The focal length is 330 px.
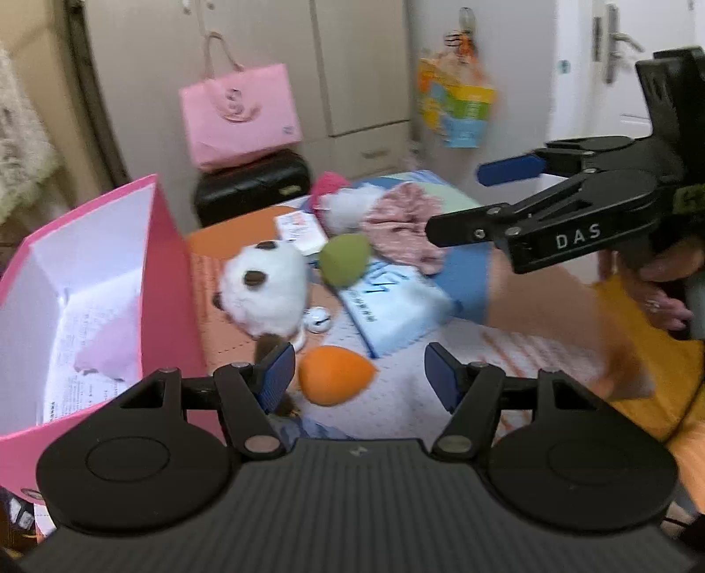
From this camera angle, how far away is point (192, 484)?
42 millimetres

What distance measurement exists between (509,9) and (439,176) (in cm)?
69.0

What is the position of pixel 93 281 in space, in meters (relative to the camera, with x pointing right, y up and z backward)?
(-0.334, -0.014, -0.319)

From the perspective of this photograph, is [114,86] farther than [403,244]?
Yes

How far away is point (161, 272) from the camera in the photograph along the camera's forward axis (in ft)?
0.685

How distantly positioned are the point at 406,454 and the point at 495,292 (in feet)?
0.844

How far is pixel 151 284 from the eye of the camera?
6.91 inches

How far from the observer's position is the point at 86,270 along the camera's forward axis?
306 millimetres

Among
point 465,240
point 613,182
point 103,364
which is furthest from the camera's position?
point 103,364

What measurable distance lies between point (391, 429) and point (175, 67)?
1034 millimetres

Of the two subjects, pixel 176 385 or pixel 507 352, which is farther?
pixel 507 352

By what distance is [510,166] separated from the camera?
0.728 ft

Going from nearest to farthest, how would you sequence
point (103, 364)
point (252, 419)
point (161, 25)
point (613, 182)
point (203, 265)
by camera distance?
point (252, 419) < point (613, 182) < point (103, 364) < point (203, 265) < point (161, 25)

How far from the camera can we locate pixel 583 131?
25.22 inches

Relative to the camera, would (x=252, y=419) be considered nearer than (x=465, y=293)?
Yes

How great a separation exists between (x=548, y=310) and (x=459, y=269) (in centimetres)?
9.7

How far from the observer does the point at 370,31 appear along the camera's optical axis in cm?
91.2

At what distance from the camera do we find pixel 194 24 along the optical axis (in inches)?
26.12

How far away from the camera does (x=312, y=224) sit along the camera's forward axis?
1.153 ft

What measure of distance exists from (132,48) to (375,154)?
0.967m

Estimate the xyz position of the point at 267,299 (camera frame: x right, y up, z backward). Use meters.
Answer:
(-0.064, -0.020, -0.233)

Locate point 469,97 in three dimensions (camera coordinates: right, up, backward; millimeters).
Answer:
(294, 452, -736)

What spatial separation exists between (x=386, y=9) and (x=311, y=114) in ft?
1.586
